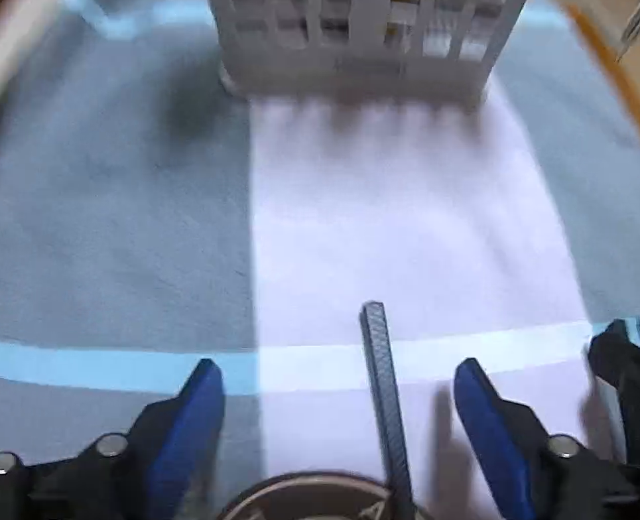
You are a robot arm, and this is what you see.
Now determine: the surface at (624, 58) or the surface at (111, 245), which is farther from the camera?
the surface at (624, 58)
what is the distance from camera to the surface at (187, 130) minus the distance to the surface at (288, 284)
approx. 2.7 cm
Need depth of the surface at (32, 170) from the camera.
approx. 17.2 cm
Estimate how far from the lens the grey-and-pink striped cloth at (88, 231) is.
approx. 16.3 cm
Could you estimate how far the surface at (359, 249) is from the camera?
approx. 16.5 cm
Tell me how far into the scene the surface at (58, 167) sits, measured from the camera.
approx. 17.4 cm
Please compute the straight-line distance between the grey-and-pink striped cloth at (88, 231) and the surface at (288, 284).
approx. 9.6 cm
